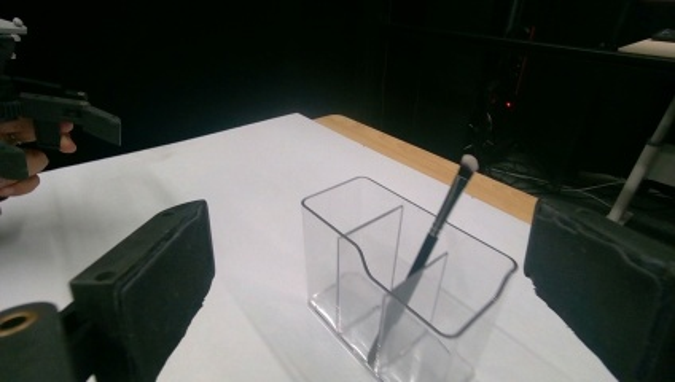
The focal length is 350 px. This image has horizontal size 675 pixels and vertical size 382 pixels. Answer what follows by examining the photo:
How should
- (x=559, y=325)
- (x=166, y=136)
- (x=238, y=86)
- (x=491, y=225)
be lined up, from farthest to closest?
(x=238, y=86) → (x=166, y=136) → (x=491, y=225) → (x=559, y=325)

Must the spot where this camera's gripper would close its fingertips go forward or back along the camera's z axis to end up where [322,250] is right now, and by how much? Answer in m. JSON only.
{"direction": "forward", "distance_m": 0.127}

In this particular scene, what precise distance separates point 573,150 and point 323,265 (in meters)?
1.653

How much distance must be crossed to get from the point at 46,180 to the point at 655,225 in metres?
2.050

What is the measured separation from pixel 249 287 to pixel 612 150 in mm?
1933

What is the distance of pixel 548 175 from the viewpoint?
1673mm

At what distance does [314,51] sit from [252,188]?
78.7 cm

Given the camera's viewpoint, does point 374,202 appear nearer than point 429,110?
Yes

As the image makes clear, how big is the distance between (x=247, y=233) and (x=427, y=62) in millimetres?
1565

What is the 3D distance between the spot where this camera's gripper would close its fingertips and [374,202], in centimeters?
15.6

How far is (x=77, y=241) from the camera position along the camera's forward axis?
0.355 meters

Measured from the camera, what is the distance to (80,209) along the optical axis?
0.402 metres

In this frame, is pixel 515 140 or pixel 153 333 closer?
pixel 153 333

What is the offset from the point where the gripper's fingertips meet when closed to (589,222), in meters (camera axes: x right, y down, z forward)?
(0.046, -0.002, -0.037)

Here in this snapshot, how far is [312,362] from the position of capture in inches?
9.73

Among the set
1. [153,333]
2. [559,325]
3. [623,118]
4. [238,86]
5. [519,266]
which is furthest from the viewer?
[623,118]

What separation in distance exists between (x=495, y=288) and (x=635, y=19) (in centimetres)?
147.9

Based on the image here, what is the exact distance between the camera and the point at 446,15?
1554mm

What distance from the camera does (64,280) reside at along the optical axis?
1.011ft

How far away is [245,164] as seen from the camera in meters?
0.508

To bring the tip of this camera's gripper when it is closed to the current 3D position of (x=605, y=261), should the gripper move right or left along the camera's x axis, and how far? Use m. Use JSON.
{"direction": "right", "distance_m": 0.045}

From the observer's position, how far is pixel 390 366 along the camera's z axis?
217mm

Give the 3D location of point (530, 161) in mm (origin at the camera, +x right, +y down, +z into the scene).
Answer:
(1055, -165, 1861)

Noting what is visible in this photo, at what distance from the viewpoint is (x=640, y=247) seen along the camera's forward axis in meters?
0.064

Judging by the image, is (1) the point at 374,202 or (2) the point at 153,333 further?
(1) the point at 374,202

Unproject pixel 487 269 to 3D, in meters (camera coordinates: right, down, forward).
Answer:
(0.090, 0.046, 0.204)

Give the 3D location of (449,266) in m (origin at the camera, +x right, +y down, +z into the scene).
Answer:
(0.075, 0.049, 0.228)
